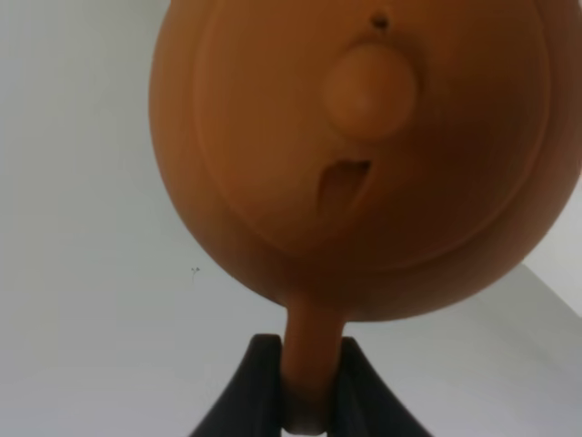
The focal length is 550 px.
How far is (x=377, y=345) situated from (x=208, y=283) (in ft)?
0.395

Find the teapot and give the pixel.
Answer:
(364,155)

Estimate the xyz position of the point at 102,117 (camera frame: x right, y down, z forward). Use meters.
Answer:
(-0.128, -0.066, 0.378)

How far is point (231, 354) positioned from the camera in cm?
37.0

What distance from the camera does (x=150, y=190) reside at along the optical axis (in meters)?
0.375

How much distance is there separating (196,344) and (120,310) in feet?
0.180

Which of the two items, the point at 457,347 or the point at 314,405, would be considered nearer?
the point at 314,405

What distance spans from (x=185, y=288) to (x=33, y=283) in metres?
0.096

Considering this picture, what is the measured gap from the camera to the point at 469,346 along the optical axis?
37.4 cm

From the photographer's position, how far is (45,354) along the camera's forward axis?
0.361 meters

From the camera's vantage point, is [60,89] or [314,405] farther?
[60,89]

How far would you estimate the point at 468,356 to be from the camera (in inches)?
14.72

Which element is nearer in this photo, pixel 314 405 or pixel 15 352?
pixel 314 405

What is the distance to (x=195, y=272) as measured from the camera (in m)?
0.373

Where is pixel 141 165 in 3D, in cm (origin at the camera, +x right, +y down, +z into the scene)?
(-10.1, -3.4, 37.6)

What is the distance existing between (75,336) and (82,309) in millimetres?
18

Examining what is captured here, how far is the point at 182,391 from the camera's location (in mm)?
368

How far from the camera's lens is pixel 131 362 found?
14.45 inches
